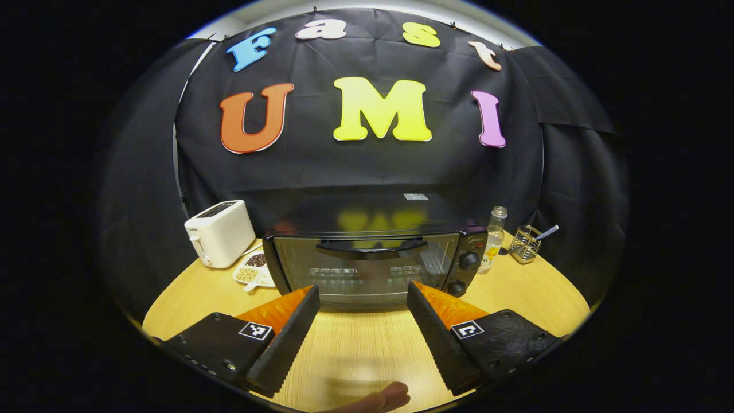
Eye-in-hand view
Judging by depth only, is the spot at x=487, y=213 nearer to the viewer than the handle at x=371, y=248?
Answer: No.
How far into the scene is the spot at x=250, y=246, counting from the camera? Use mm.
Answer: 484mm.
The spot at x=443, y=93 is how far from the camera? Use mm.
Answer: 495mm.
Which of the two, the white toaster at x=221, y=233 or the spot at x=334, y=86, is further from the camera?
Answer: The spot at x=334, y=86.
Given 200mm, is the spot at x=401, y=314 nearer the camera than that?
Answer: No.
